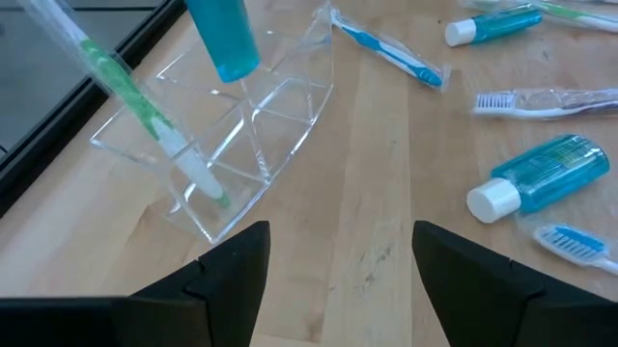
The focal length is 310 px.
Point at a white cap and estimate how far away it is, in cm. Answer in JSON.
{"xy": [494, 199], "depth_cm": 18.3}
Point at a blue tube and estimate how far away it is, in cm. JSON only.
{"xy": [219, 15], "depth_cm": 19.4}
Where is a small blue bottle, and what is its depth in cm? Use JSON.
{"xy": [561, 165], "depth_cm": 19.3}
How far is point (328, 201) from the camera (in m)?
0.217
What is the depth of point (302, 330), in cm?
16.9
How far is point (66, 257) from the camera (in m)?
0.210
